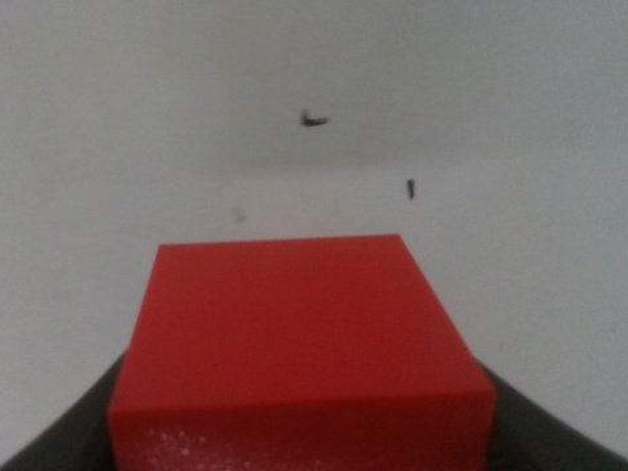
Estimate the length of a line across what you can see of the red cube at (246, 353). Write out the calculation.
True span ≈ 5.5 cm
Endpoints: (126, 353), (470, 353)
Apparent span = 470 - 126 = 344 px
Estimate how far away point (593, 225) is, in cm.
18.0
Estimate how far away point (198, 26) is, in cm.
15.8
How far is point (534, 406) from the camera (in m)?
0.088
